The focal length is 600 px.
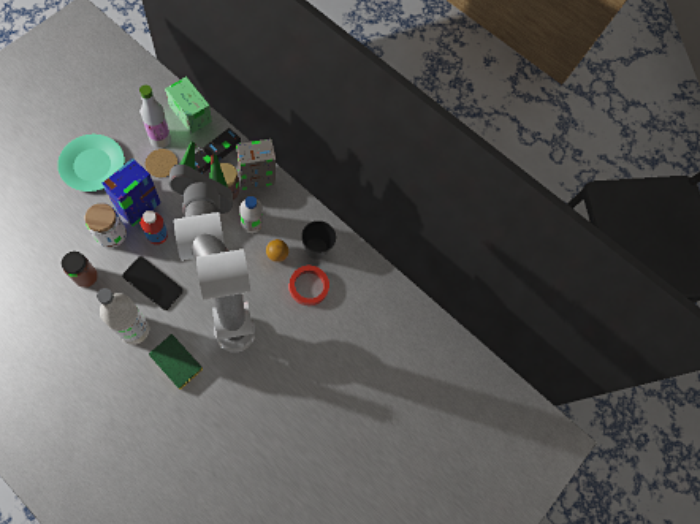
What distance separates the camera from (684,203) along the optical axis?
7.207 ft

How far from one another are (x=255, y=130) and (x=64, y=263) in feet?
3.18

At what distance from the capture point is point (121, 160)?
1.60 meters

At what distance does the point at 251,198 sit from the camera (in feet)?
4.85

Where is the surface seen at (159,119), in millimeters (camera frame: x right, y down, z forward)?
(-498, -372, 1522)

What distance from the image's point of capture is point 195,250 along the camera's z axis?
3.418 ft

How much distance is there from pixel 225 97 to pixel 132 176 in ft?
2.63

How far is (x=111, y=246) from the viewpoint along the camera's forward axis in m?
1.51

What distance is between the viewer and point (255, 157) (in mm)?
1510

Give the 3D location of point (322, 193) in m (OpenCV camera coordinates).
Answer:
(-0.101, -0.244, 2.143)

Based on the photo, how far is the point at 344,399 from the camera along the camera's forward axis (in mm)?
1481

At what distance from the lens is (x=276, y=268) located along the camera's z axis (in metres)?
1.57

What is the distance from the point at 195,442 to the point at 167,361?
0.20 metres

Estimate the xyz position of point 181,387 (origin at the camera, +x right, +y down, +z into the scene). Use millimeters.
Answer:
(-404, 299, 1415)

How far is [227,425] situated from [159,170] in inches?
27.97

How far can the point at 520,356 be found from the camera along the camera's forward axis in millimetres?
1981

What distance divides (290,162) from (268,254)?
68.6 cm
